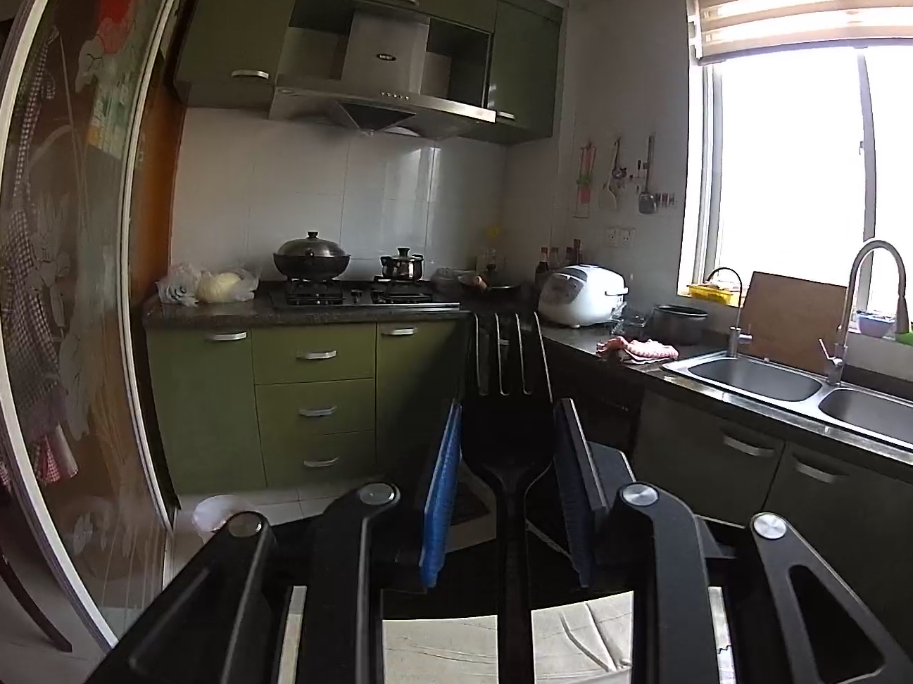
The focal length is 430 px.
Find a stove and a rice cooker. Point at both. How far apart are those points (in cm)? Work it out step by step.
Stove: at (362, 293), depth ≈ 174.4 cm
Rice cooker: at (583, 296), depth ≈ 149.5 cm
Gap in the image plane ≈ 86.9 cm
Depth gap = 174.4 − 149.5 = 24.9 cm
Total distance = √(gap in the image plane² + depth gap²) = √(86.9² + 24.9²) = 90.4 cm
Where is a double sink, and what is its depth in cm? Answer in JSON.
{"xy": [819, 395], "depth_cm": 86.6}
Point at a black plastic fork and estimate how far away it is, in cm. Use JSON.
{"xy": [512, 409], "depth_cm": 12.4}
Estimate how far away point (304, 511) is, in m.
1.437
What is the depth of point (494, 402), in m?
0.126
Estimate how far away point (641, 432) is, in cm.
104.9
